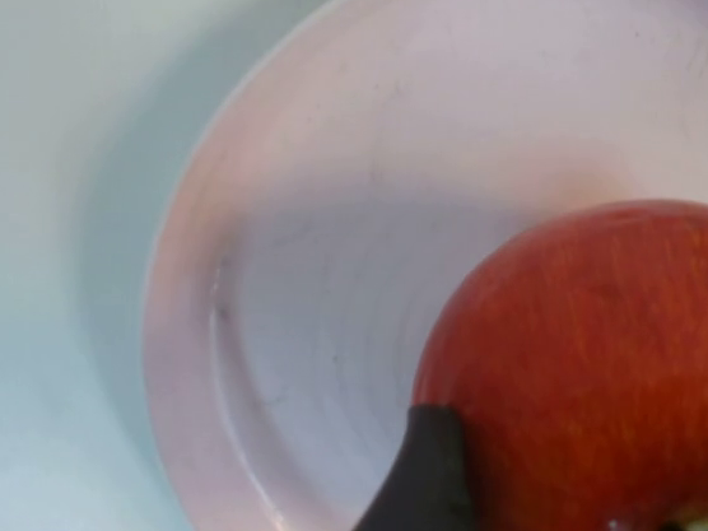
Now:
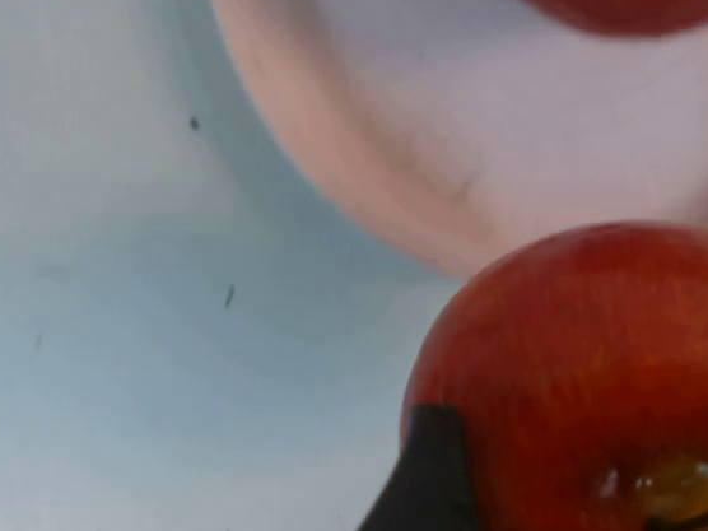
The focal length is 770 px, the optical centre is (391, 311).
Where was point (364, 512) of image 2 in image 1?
out of view
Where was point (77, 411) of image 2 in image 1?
out of view
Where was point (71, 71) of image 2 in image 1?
[41, 510]
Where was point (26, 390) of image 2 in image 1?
out of view
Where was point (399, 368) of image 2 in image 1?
out of view
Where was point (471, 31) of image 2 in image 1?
hidden
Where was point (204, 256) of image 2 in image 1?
out of view
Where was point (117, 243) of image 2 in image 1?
out of view
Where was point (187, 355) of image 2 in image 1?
out of view
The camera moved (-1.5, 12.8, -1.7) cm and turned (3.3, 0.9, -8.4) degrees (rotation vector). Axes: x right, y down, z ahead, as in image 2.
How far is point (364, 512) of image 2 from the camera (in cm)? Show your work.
Same point in image 1: out of view, so can't triangulate
Estimated depth ≈ 26.3 cm
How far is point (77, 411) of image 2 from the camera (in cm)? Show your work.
Same point in image 1: out of view, so can't triangulate
Estimated depth ≈ 27.1 cm
